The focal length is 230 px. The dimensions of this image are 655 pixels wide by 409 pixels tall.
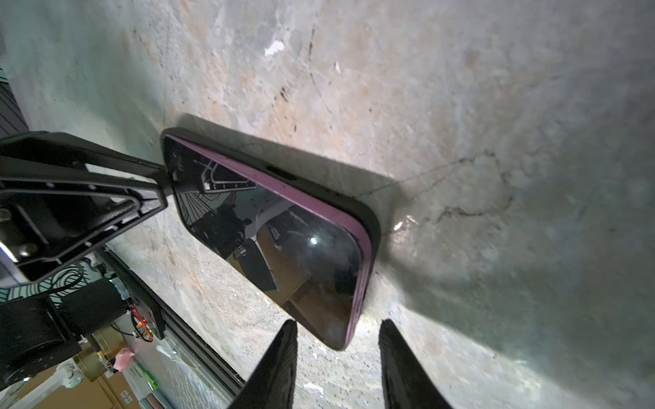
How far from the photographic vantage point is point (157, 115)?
163 millimetres

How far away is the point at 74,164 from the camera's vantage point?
0.149 metres

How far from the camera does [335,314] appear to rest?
0.109 m

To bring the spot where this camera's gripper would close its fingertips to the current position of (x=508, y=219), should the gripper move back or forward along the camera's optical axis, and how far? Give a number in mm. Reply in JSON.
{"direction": "back", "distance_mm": 22}

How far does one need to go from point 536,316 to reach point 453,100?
2.84 inches

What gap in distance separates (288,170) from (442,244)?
0.075m

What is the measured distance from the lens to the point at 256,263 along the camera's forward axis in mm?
134

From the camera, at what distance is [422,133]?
0.254 feet

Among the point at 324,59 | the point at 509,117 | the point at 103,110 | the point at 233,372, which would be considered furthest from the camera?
the point at 233,372

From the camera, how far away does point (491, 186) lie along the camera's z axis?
0.072m

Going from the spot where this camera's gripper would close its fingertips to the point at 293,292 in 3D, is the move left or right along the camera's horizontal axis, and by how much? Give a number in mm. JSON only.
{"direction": "left", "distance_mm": 22}

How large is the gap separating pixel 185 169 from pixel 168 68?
0.057m

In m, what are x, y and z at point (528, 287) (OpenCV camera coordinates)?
(0.063, 0.026, 0.076)

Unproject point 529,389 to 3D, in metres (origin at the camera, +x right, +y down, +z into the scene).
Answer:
(0.072, 0.066, 0.086)

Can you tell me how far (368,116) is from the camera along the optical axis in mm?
85

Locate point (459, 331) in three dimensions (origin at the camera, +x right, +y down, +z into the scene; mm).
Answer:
(50, 49, 94)

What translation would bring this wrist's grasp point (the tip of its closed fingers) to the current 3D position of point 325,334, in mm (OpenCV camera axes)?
(-4, 14, 25)

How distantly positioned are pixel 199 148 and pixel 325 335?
11.7 cm

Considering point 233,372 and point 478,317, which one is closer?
point 478,317

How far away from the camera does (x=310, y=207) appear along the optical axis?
0.094m

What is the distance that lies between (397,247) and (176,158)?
0.141m

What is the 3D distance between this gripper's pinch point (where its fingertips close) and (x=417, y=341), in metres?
0.041

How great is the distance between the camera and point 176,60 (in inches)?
5.21

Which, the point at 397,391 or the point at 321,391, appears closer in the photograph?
the point at 397,391

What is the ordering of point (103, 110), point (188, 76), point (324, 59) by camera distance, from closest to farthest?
point (324, 59) < point (188, 76) < point (103, 110)

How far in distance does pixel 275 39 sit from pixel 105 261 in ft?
1.532

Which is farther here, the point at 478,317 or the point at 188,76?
the point at 188,76
